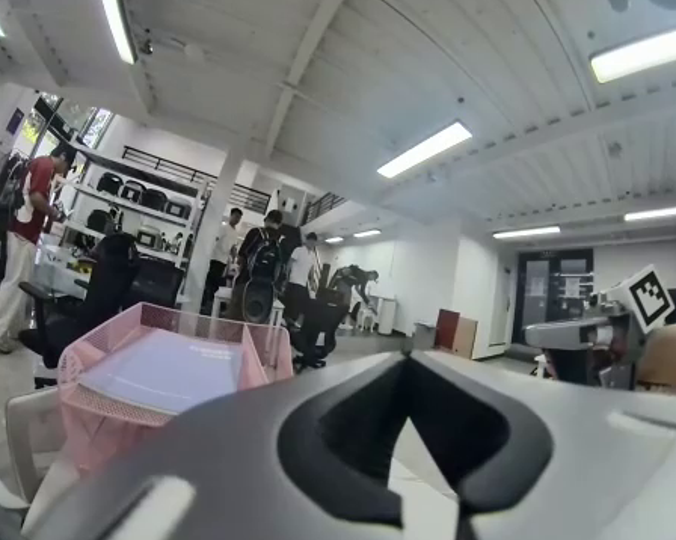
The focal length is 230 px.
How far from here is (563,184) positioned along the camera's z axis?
6.152 feet

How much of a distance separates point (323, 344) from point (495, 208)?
347.1cm

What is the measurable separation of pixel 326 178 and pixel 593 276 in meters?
5.760

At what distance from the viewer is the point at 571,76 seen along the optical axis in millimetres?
714

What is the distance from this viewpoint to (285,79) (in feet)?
5.859

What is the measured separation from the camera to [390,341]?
13.895 feet

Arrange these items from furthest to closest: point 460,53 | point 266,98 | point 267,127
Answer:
point 267,127 → point 266,98 → point 460,53

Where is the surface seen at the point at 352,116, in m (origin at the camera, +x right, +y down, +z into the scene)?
(0.082, -1.625, 2.130)

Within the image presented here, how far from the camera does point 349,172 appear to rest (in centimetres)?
342.4

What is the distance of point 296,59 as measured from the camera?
1367mm

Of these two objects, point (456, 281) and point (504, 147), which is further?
point (456, 281)

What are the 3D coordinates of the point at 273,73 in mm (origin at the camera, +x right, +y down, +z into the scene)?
(-720, -1813, 1747)

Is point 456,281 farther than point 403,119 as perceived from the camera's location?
Yes

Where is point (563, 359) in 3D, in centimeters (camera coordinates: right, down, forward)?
(26.0, 12.1, 18.3)

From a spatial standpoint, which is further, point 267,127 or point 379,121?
point 267,127

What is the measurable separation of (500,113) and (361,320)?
163.32 inches

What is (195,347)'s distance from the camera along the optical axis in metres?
0.424

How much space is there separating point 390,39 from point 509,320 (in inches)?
229.39

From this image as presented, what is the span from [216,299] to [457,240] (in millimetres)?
3737

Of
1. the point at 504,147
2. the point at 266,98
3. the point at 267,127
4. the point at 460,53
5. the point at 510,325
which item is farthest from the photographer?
the point at 510,325

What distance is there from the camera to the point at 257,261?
2.408m

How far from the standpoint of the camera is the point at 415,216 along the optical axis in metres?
4.209

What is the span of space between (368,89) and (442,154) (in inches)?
47.07
